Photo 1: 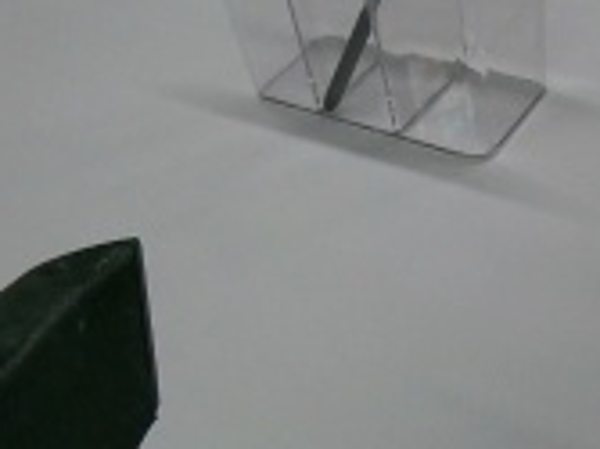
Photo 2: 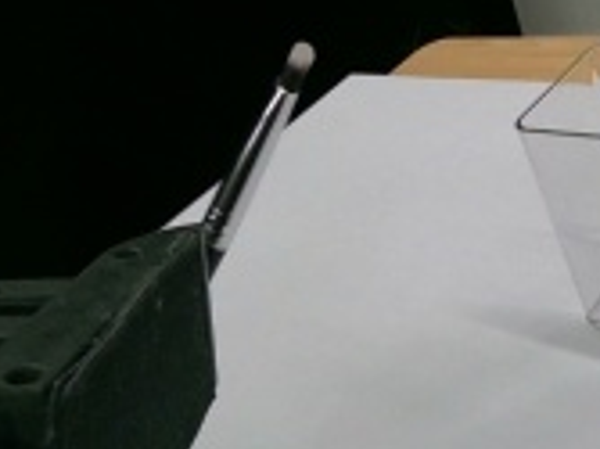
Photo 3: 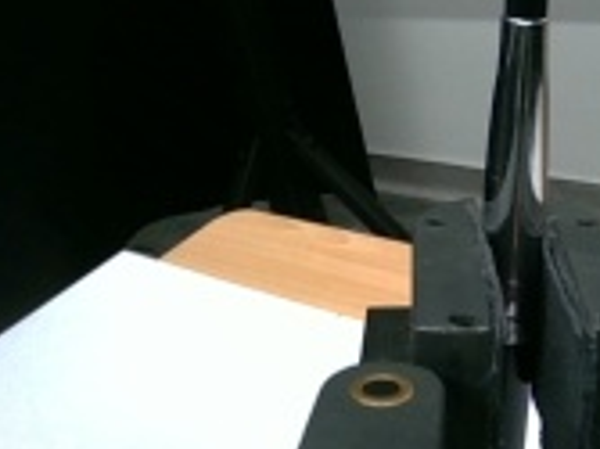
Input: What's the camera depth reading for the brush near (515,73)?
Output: Relative to the camera, the brush near (515,73) sits at a depth of 9.5 cm.
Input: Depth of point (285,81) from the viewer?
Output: Point (285,81) lies at roughly 152.2 cm from the camera.
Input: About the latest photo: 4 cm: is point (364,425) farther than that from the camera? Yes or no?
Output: yes
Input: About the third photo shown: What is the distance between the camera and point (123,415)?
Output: The depth of point (123,415) is 42.2 cm.
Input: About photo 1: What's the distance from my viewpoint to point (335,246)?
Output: The camera sees point (335,246) at a depth of 29.0 cm.
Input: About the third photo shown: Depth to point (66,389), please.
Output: Along the camera's viewing axis, point (66,389) is 45.5 cm out.
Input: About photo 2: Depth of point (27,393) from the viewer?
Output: The distance between the lens and point (27,393) is 6.8 cm.
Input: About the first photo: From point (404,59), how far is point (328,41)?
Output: The distance from point (404,59) to point (328,41) is 3.7 cm.
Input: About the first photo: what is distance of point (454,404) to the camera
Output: Point (454,404) is at a depth of 22.9 cm.
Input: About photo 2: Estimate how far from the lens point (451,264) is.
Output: From where the picture was taken, point (451,264) is about 39.4 cm away.
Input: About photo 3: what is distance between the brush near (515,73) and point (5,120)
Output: The 3D distance between the brush near (515,73) and point (5,120) comes to 135.0 cm.
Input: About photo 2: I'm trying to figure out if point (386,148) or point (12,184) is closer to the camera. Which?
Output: Between point (386,148) and point (12,184), the one more in the foreground is point (386,148).
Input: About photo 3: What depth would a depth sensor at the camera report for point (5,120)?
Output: Point (5,120) is at a depth of 134.5 cm.
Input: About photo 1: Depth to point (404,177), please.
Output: From where the picture was taken, point (404,177) is about 30.9 cm away.
